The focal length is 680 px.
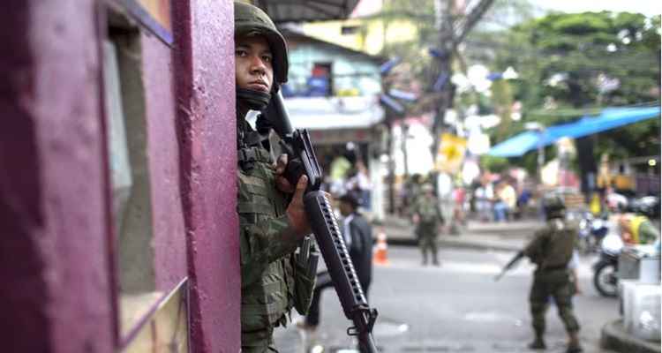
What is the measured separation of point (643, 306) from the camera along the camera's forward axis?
20.6 feet

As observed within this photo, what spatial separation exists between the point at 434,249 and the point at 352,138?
29.9 ft

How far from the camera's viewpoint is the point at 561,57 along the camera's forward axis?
2170 centimetres

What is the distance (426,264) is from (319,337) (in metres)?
6.35

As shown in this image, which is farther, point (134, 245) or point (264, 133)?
point (264, 133)

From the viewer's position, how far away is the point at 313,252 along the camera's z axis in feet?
7.74

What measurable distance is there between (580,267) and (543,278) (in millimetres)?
6725

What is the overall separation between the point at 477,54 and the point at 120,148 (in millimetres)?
22504

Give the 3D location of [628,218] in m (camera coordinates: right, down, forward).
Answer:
(4.04, 0.57, 9.27)

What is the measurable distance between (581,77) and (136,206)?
2543cm

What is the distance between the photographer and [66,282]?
734 millimetres

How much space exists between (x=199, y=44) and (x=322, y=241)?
0.65 metres

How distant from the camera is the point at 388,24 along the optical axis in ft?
66.2

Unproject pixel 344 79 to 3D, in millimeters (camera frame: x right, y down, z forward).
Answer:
(435, -3075, 21656)

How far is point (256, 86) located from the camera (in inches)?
85.7

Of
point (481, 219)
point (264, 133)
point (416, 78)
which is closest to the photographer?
point (264, 133)

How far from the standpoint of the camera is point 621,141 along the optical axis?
84.1ft

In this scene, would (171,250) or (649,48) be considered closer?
(171,250)

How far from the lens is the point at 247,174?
6.85ft

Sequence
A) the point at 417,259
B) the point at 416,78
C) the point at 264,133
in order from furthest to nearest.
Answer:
the point at 416,78 > the point at 417,259 > the point at 264,133

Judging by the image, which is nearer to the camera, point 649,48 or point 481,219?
point 649,48

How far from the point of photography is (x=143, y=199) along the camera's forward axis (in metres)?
1.13

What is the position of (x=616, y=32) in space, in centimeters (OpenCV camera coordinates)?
(1025, -518, 2444)
